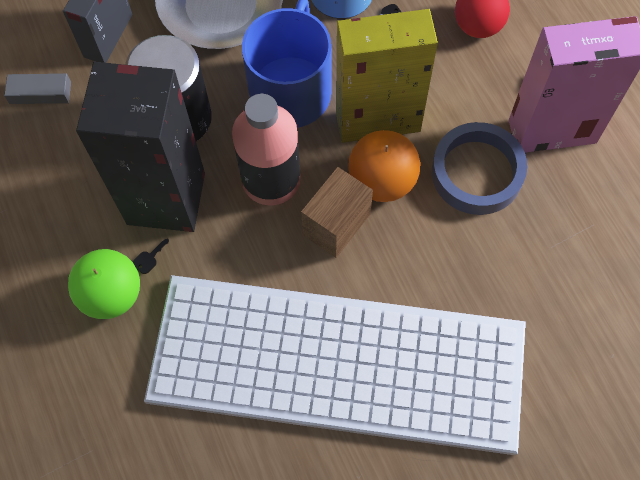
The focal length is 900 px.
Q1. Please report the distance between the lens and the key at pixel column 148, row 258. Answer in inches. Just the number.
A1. 36.6

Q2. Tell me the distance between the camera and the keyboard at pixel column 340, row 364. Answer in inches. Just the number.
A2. 34.3

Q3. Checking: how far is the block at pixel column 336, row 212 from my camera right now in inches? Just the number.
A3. 34.7

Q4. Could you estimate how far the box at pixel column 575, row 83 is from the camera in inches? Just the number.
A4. 33.4

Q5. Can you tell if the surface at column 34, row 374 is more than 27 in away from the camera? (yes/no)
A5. yes

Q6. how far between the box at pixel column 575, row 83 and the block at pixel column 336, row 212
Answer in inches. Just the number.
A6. 10.1

